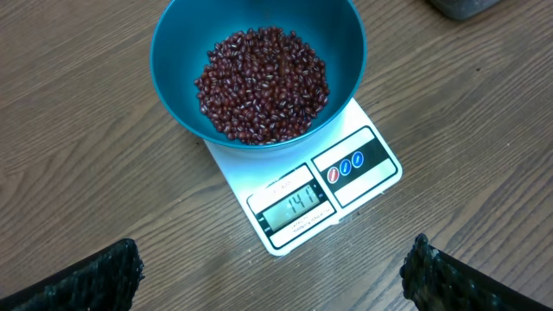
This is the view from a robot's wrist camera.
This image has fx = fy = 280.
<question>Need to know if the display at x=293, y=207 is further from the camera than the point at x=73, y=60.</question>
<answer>no</answer>
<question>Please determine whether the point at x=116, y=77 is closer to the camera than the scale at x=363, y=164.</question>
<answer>no</answer>
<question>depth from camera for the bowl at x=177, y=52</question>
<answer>About 245 mm from the camera.</answer>
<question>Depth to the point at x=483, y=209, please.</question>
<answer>Depth: 273 mm.</answer>
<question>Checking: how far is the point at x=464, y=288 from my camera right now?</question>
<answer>Around 69 mm.</answer>
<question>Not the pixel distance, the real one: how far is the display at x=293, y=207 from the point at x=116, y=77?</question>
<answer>Best guess: 260 mm.</answer>
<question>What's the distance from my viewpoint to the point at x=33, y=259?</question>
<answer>Estimated at 278 mm.</answer>
